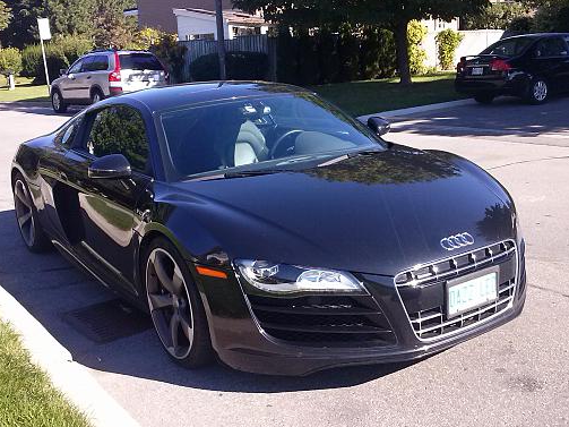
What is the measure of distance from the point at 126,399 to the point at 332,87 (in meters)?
20.8

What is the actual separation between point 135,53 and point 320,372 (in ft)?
58.7

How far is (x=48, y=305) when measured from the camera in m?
5.22

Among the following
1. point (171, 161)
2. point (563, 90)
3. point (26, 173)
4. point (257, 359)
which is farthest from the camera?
point (563, 90)

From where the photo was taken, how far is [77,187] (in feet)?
16.9

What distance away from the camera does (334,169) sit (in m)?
4.29

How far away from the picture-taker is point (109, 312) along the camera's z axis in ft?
16.4

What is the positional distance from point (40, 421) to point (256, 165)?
193cm

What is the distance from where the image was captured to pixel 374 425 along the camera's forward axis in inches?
130

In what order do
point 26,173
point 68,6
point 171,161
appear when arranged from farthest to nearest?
point 68,6
point 26,173
point 171,161

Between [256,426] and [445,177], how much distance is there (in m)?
1.81

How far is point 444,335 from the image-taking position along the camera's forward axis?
3.44m

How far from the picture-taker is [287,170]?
4289 millimetres

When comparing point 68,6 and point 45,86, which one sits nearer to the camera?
point 45,86

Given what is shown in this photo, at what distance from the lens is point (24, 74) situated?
154ft

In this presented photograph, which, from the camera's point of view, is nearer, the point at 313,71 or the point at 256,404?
the point at 256,404

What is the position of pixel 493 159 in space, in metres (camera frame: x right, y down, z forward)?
(2.88, -0.75, 9.85)

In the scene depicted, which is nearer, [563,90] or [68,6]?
[563,90]

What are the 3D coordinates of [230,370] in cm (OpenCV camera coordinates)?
(-29, 85, 393)

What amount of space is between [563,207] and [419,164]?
3.19 metres

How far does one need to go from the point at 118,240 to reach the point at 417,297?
205 cm

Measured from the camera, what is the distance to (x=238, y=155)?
4.52 meters

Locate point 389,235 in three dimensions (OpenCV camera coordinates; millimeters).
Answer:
(506, 103, 3461)
